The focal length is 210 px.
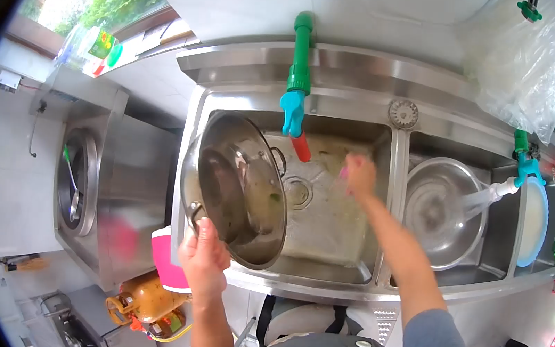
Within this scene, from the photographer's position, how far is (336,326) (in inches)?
14.53

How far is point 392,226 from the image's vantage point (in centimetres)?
35.3

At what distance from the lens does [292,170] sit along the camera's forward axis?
0.711 m

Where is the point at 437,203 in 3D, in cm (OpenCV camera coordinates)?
(55.4, 9.9, 58.4)

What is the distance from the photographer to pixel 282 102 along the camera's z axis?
0.285 m

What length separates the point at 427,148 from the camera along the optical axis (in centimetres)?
58.2

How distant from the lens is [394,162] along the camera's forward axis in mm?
465

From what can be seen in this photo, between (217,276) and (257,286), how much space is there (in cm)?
30.4

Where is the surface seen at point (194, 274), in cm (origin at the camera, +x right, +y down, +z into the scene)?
(-10.7, 12.6, 23.4)

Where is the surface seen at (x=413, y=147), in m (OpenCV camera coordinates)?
(0.454, -0.093, 0.608)

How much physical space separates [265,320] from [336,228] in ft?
1.206

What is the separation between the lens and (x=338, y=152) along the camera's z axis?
68.3 centimetres

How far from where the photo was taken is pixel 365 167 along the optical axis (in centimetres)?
42.3

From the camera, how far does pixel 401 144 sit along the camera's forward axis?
1.516 feet

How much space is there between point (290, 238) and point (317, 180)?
0.216 m
